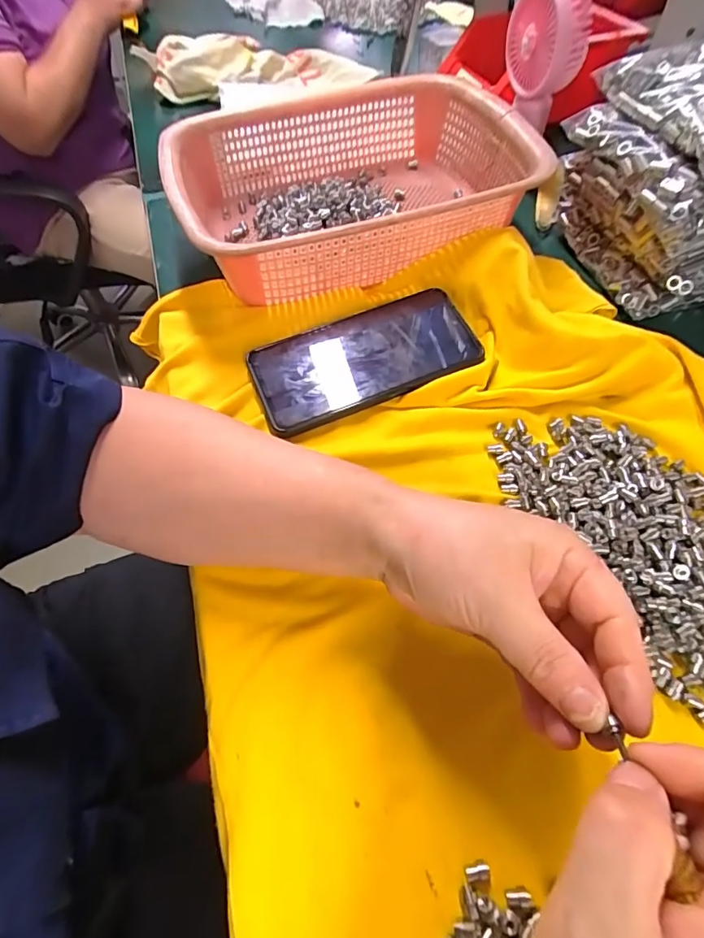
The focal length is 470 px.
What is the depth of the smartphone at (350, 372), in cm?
34.2
